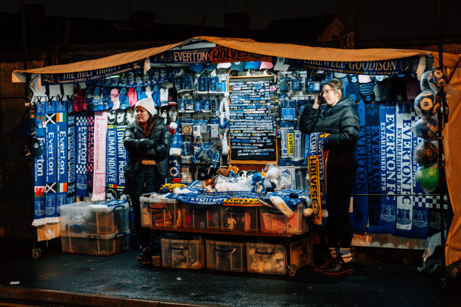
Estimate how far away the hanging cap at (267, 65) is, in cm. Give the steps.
Opposite edges: (260, 65), (273, 65)
True size ≈ 22.7 cm
Apparent size = 273 - 260 = 13 px
Focal length ≈ 500 px
Distance = focal length · true size / apparent size = 500 · 22.7 / 13 = 873.1 cm
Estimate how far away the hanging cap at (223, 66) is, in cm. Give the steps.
Opposite edges: (216, 66), (231, 65)
True size ≈ 25.4 cm
Apparent size = √((231 - 216)² + (66 - 65)²) = 15 px
Distance = focal length · true size / apparent size = 500 · 25.4 / 15 = 846.7 cm
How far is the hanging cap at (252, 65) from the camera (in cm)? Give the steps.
Opposite edges: (245, 65), (260, 65)
True size ≈ 25.7 cm
Apparent size = 260 - 245 = 15 px
Distance = focal length · true size / apparent size = 500 · 25.7 / 15 = 856.7 cm
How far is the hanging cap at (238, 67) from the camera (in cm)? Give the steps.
Opposite edges: (230, 66), (245, 66)
True size ≈ 25.8 cm
Apparent size = 245 - 230 = 15 px
Distance = focal length · true size / apparent size = 500 · 25.8 / 15 = 860.0 cm
